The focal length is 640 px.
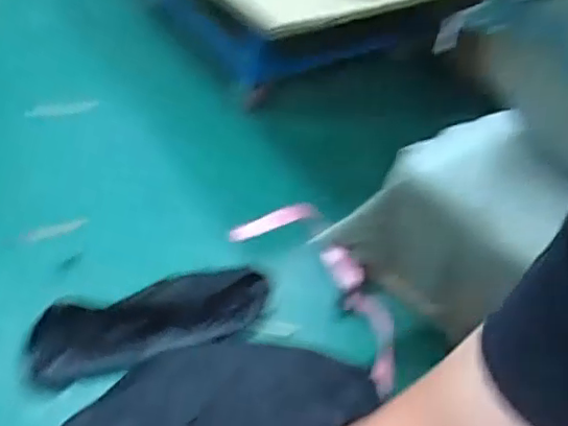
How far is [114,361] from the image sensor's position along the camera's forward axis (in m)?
0.99

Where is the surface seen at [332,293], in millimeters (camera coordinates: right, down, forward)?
(84, 141, 1124)

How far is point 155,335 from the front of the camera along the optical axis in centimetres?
103.3

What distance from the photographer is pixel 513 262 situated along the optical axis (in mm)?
893

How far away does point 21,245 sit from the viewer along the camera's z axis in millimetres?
1183

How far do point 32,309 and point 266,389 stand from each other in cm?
48.8

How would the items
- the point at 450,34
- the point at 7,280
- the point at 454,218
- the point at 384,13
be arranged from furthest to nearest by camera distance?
the point at 384,13
the point at 7,280
the point at 454,218
the point at 450,34

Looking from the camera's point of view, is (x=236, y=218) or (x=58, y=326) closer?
(x=58, y=326)

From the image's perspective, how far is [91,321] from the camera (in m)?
1.00

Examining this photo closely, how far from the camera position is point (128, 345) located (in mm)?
1012

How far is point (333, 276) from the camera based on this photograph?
3.718ft

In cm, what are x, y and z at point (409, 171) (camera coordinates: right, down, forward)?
(16.6, -5.4, 86.9)

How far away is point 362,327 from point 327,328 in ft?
0.20

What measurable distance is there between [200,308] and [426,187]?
16.94 inches

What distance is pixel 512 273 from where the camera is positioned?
0.90 metres

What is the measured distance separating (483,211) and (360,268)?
28.7 centimetres

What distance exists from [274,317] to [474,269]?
0.34 metres

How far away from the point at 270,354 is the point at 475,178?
1.433 ft

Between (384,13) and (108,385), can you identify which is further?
(384,13)

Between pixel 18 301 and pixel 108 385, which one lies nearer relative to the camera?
pixel 108 385

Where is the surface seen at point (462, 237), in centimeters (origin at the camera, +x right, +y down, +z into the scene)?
(24.8, 3.5, 92.2)

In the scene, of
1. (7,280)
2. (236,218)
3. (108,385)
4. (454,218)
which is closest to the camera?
(454,218)

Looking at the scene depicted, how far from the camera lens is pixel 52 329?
97.0 centimetres
